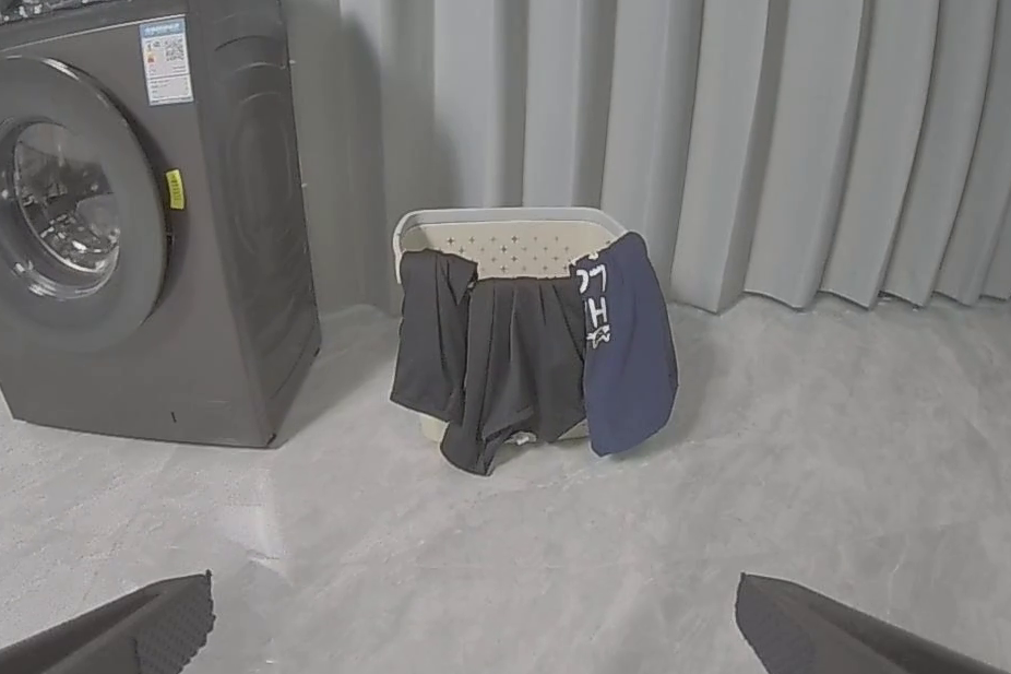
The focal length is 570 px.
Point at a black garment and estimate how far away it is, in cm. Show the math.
Pixel: (520, 323)
Edges: (463, 376), (582, 376)
Apparent size = 582 - 463 = 119 px
Real size ~ 18.2 cm
Depth = focal length * real size / apparent size = 570 * 18.2 / 119 = 87.2 cm
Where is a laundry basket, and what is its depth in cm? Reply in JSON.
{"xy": [520, 241], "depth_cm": 106.6}
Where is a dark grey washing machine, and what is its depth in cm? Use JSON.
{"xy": [105, 125], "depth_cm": 67.1}
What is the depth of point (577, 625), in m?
0.652
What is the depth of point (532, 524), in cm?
81.0
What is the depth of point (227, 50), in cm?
75.7
